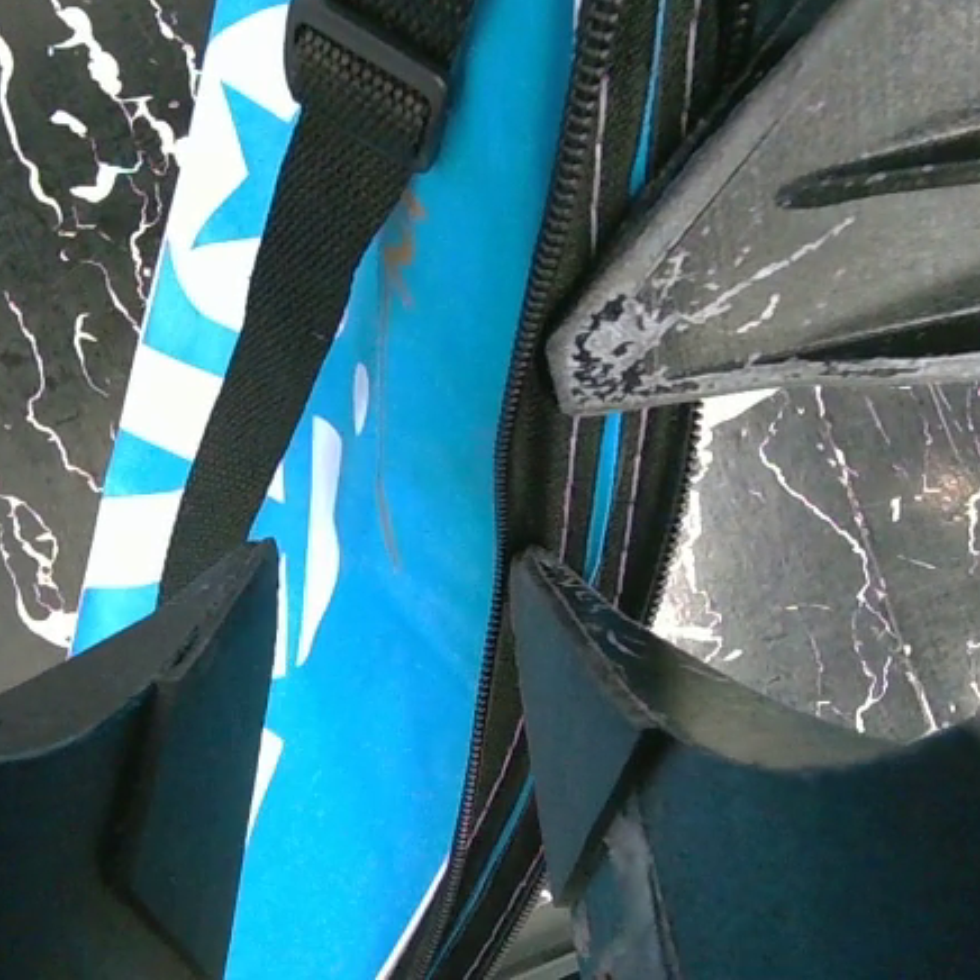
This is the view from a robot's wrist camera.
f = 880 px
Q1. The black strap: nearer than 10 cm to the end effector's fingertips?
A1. Yes

